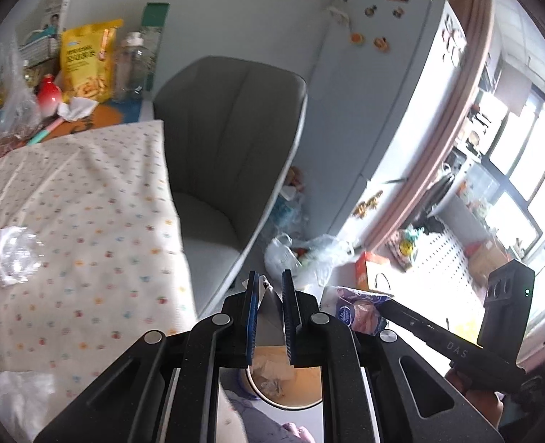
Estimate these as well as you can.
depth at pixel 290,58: 82.1 centimeters
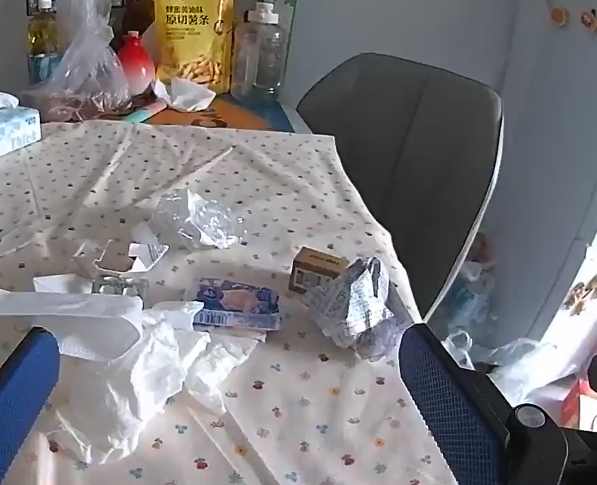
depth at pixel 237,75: 90.4 centimeters
